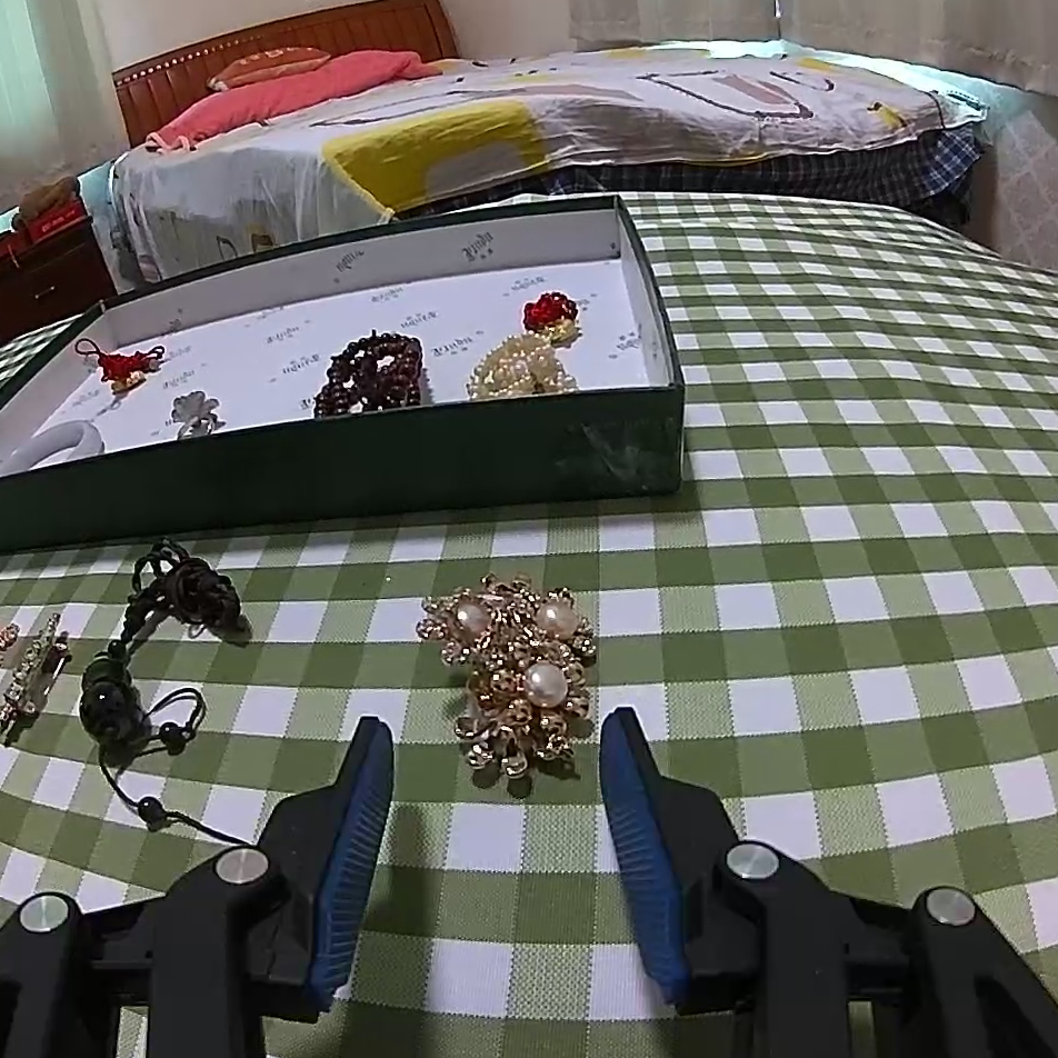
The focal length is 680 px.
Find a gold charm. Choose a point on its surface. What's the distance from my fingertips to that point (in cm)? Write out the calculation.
Where the fingertips would meet: at (498, 756), depth ≈ 12.9 cm
Gold charm: at (526, 646), depth ≈ 14.3 cm
Ahead = object depth − fingertip depth = 14.3 − 12.9 = 1.4 cm
Right of the fingertips ≈ 0.6 cm
Down from the fingertips ≈ -2.0 cm
Distance = √(ahead² + right² + down²) = √(1.4² + 0.6² + (-2.0)²) = 2.5 cm
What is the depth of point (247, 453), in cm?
18.8
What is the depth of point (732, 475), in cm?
19.2
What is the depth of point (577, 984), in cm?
10.1
